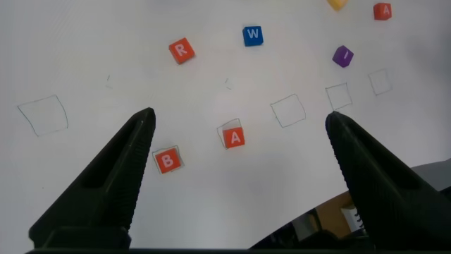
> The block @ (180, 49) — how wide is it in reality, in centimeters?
Around 3.0 centimeters across.
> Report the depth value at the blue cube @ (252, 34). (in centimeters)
Roughly 38.7 centimeters.
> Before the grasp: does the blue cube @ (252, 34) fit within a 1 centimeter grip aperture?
nope
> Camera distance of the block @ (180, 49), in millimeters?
It's about 353 millimeters away.
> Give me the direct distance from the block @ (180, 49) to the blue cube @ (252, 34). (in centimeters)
That's roughly 12.7 centimeters.
